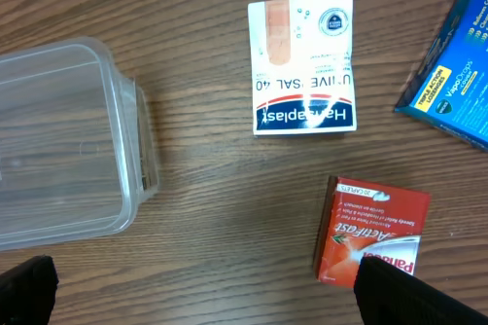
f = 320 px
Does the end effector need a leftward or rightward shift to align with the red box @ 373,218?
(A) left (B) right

B

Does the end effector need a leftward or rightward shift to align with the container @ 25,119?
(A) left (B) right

A

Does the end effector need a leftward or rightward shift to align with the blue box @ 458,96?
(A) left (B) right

B

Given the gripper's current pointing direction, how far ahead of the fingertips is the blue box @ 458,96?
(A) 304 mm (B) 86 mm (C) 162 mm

C

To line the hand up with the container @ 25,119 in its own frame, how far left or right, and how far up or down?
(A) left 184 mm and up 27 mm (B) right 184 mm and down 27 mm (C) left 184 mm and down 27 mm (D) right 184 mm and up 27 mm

C

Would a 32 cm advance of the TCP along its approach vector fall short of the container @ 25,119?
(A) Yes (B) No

B

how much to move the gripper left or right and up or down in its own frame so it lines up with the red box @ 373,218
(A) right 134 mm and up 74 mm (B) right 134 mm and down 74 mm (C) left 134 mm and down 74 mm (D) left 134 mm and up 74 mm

B

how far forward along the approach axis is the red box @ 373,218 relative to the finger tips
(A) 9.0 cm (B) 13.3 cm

B

